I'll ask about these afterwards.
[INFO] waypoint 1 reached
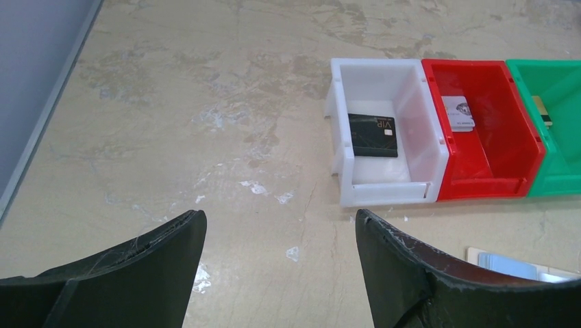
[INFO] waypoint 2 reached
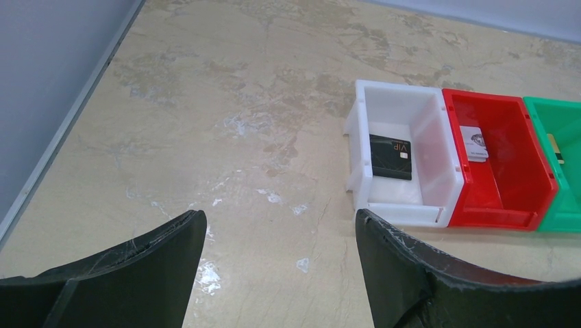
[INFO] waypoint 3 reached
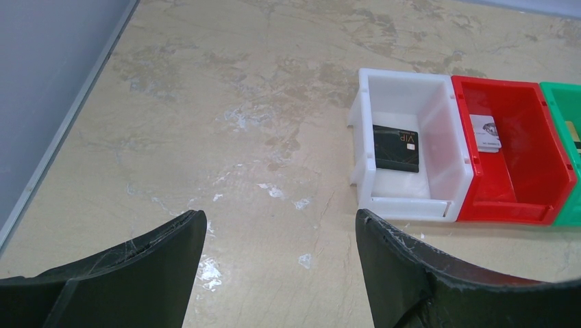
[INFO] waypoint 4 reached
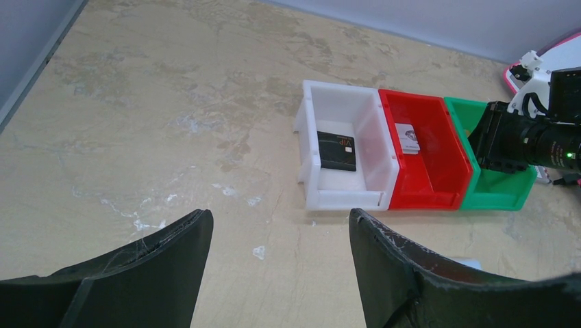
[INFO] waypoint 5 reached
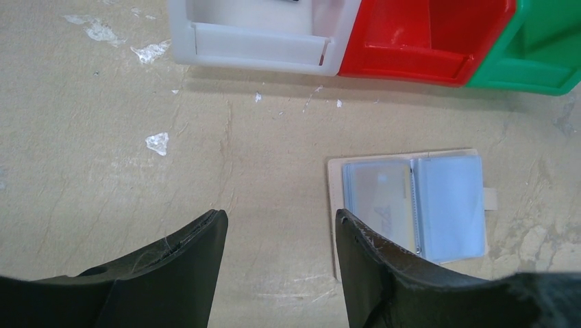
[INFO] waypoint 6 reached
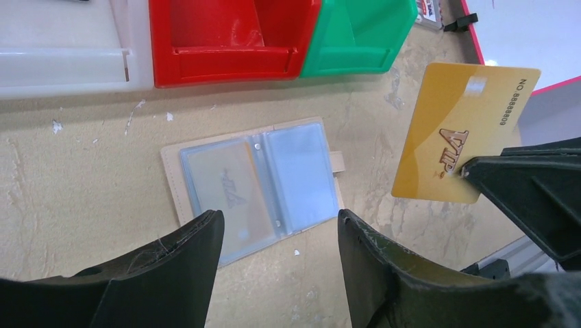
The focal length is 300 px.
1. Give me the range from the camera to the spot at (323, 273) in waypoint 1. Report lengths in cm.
34.2 cm
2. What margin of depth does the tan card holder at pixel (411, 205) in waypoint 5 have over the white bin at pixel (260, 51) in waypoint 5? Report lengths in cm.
5.4 cm
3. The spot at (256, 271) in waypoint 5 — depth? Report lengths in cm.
23.1 cm
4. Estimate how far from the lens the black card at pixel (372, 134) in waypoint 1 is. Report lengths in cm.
41.4 cm
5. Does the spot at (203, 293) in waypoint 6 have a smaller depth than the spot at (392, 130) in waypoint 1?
Yes
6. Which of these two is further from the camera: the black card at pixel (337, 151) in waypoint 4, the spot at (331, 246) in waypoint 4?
The black card at pixel (337, 151) in waypoint 4
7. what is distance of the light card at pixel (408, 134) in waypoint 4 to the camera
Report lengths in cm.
51.5 cm
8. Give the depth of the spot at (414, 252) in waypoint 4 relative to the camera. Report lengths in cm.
9.0 cm
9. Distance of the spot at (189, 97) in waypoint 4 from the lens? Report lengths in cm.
45.7 cm
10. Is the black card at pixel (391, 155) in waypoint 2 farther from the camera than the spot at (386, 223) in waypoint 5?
Yes
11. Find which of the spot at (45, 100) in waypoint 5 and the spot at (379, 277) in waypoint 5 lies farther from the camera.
The spot at (45, 100) in waypoint 5
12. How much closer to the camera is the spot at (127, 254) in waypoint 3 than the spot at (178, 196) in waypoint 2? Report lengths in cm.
28.8 cm
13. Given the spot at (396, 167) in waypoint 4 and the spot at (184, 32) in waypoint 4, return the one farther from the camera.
The spot at (184, 32) in waypoint 4
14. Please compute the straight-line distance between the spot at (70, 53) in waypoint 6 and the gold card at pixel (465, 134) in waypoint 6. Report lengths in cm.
22.2 cm
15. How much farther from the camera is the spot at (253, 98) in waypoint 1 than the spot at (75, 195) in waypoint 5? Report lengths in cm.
22.9 cm
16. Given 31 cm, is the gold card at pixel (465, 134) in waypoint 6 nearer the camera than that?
Yes
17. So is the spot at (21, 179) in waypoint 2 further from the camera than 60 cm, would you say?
No
